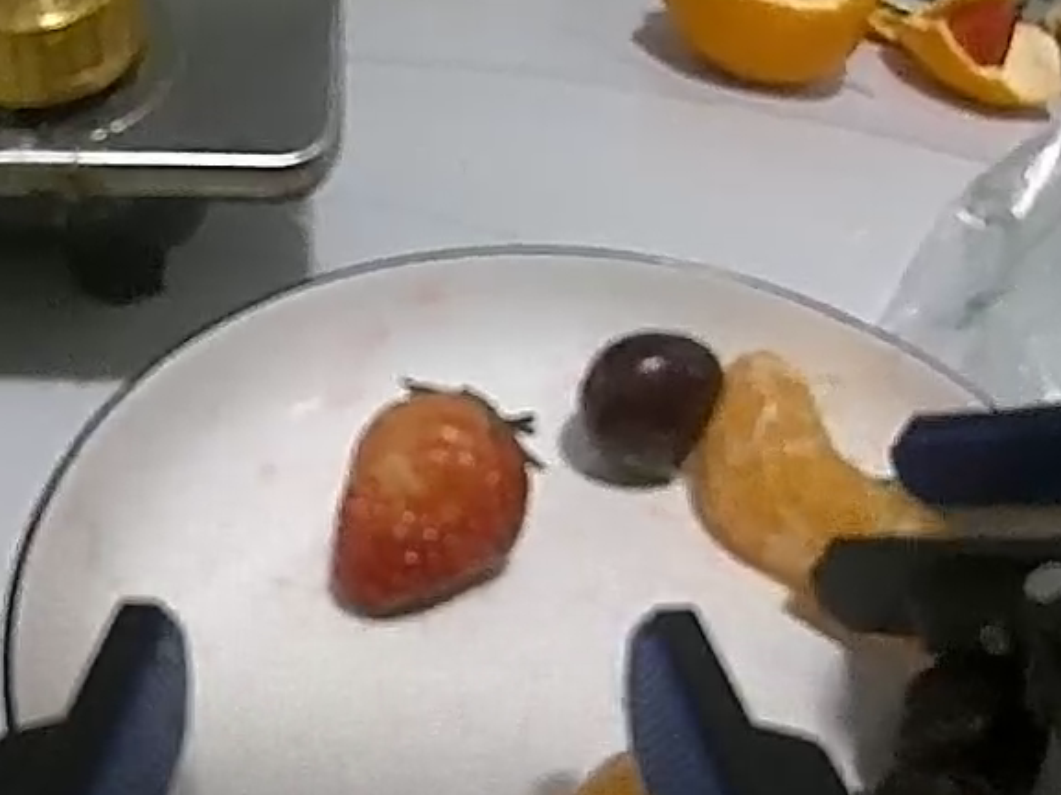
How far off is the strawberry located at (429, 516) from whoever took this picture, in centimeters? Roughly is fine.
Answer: about 17 cm
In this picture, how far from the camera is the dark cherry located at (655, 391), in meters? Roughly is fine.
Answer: about 0.20 m
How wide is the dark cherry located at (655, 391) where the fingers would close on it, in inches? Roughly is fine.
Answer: about 1 in
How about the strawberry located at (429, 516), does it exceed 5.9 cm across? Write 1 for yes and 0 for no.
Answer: 0
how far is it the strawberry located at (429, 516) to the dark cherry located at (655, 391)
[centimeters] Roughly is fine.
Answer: about 5 cm
